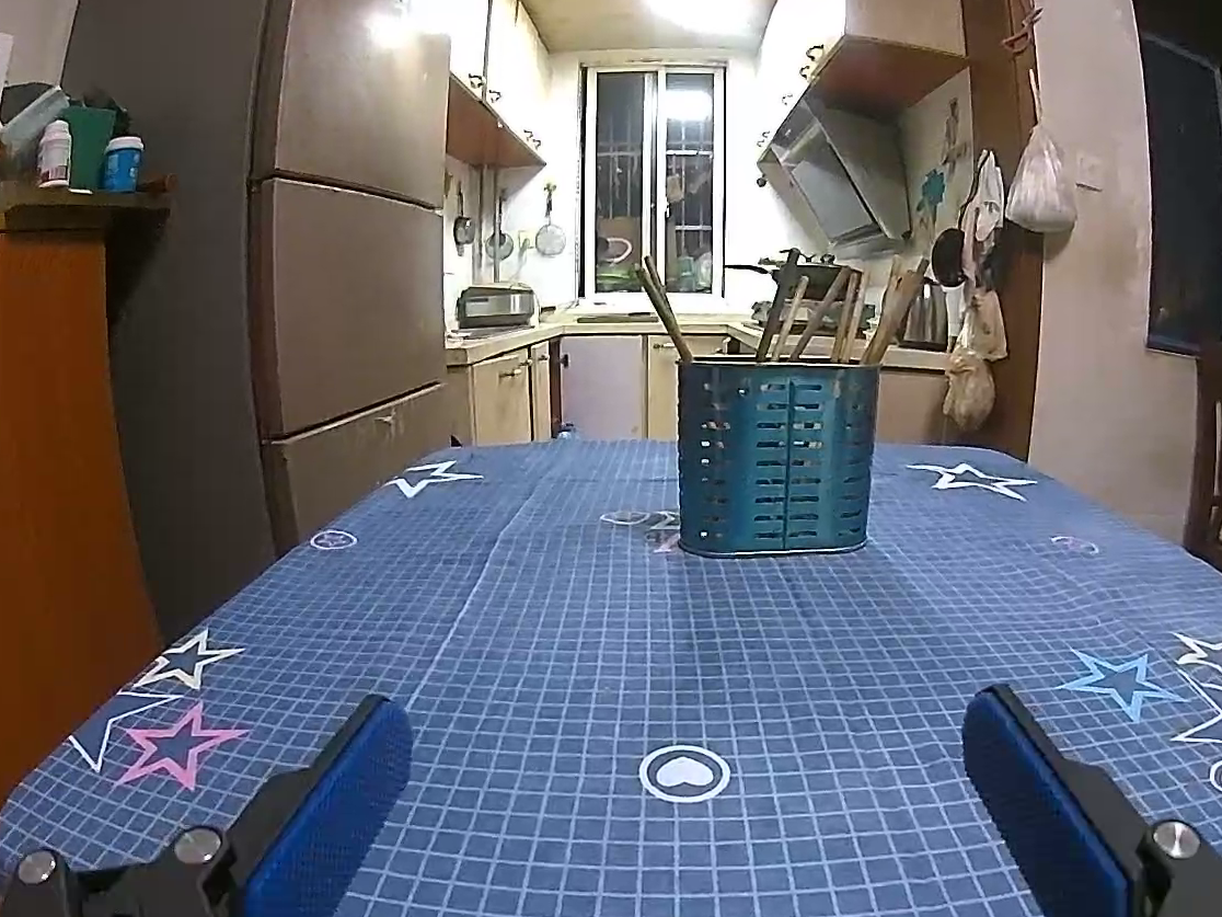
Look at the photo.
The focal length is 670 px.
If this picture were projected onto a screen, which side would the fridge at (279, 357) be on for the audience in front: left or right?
Left.

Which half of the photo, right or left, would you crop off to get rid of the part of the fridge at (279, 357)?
Left.

